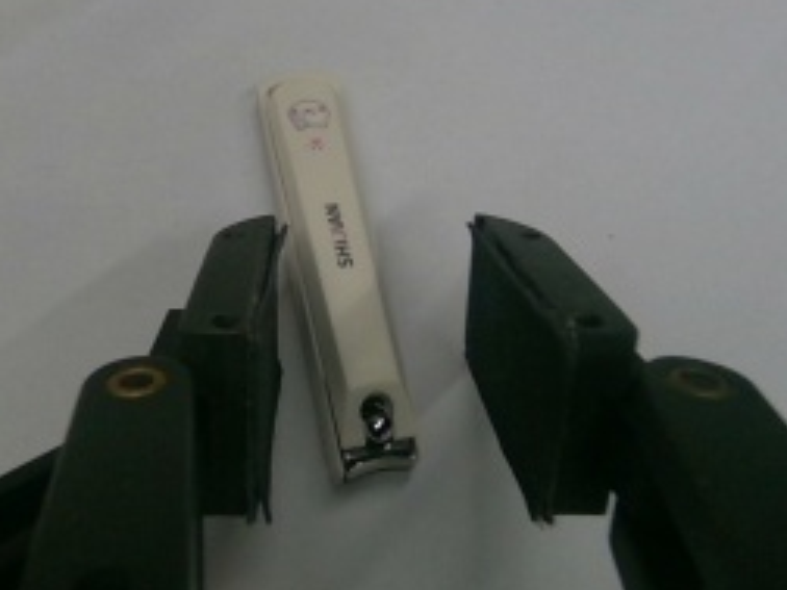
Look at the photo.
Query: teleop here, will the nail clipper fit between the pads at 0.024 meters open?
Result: yes
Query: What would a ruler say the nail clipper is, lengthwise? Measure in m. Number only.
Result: 0.07
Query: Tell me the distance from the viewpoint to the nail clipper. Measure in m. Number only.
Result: 0.10
